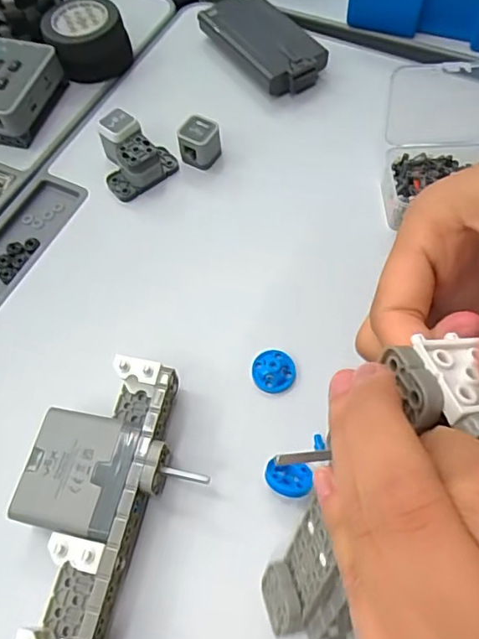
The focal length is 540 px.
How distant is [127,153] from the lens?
0.36 meters

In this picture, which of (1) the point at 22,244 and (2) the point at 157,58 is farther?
(2) the point at 157,58

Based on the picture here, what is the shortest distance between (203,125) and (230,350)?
0.16m

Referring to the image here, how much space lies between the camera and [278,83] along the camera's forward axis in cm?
40.2

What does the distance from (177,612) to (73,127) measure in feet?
1.10

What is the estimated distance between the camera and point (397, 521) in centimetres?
10.6

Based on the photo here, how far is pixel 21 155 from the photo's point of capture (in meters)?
0.40

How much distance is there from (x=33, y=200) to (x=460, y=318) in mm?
312

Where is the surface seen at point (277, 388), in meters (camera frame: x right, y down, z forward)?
(0.022, 0.039, 0.309)

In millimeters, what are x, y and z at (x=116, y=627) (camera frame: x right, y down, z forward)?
(-57, 144, 261)

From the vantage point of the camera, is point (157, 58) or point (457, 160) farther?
point (157, 58)

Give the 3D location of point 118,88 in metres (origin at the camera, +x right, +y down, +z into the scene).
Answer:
(-0.096, -0.183, 0.427)

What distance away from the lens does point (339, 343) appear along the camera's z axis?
0.33m

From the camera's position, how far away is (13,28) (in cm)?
43.5

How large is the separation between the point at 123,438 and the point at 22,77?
0.923ft

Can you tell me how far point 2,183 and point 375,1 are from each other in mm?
323

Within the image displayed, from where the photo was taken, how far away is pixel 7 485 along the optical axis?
299mm

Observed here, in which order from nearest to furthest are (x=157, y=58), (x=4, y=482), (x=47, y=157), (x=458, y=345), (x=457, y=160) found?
(x=458, y=345) < (x=4, y=482) < (x=457, y=160) < (x=47, y=157) < (x=157, y=58)

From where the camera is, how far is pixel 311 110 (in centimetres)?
41.1

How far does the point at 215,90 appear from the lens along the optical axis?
42.4 centimetres

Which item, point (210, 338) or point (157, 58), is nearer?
point (210, 338)

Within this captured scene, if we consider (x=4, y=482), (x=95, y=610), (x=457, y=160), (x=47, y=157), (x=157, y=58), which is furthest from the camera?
(x=157, y=58)

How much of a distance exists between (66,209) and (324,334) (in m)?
0.20
